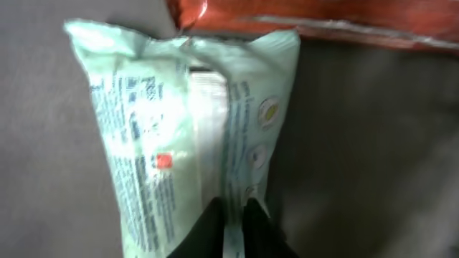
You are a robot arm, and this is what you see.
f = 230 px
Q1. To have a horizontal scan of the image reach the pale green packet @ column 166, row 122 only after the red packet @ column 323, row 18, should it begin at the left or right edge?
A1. right

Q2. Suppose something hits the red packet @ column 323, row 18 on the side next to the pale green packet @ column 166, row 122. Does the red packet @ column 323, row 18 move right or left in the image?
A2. right

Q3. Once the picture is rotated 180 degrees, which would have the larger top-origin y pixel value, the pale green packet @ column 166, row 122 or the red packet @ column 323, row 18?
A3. the red packet

